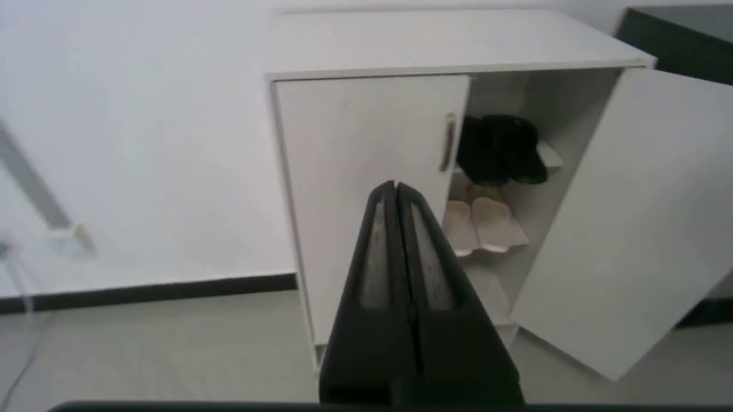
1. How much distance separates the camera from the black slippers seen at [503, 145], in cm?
~68.2 centimetres
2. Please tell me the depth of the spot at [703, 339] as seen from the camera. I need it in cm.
~105.4 centimetres
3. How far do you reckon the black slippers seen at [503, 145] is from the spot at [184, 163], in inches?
~25.8 inches
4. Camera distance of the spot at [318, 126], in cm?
~47.8 centimetres
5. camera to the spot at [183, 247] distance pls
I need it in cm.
~97.4 centimetres
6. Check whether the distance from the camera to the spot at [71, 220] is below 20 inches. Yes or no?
no
